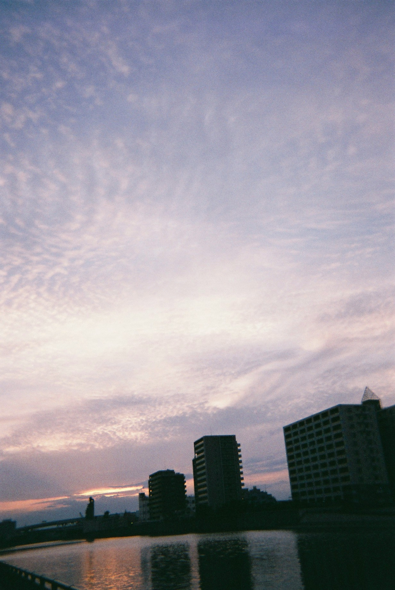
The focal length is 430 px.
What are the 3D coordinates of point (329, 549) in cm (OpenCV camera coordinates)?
(1786, 3435, 5838)

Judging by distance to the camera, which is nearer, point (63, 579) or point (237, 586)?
point (237, 586)

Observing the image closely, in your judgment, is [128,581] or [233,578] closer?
[233,578]

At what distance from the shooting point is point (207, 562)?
2379 inches

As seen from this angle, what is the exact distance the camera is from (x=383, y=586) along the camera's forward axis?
31.1 metres

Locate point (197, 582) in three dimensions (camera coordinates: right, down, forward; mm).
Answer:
(-46, 28674, 43062)

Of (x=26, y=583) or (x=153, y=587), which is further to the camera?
(x=153, y=587)

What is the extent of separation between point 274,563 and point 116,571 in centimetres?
3014

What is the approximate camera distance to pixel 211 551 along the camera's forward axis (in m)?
77.2

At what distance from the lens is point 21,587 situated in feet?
98.4

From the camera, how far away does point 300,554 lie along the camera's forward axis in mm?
57281

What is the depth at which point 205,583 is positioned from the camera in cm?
4144

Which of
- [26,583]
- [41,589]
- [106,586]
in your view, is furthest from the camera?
[106,586]

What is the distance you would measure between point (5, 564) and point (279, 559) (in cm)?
3282

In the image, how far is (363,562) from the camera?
43000 millimetres

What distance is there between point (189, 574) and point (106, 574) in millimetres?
21950

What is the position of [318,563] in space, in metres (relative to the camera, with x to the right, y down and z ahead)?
(12.93, 28.74, 46.19)

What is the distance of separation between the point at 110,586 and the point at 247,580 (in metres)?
18.7

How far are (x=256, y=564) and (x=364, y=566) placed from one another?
15.9m

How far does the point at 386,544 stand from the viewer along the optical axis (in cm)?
5684

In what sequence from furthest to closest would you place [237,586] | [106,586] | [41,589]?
1. [106,586]
2. [237,586]
3. [41,589]

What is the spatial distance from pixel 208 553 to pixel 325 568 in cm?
3860

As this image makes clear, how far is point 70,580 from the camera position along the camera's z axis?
205 ft
